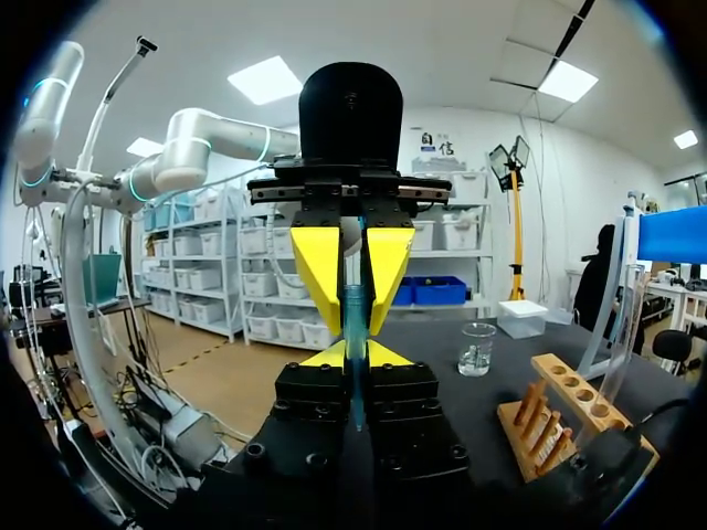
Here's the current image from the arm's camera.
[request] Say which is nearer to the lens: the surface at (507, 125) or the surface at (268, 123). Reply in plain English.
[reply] It's the surface at (507, 125).
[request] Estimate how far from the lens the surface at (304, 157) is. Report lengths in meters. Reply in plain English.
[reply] Roughly 0.15 m from the viewpoint.
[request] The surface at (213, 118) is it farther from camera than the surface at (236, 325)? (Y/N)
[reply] N
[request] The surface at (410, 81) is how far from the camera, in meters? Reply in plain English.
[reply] 1.78 m or so.
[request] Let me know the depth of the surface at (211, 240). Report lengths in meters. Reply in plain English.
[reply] Approximately 2.19 m.
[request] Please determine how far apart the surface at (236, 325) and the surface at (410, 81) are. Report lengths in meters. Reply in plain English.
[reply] Close to 3.20 m.
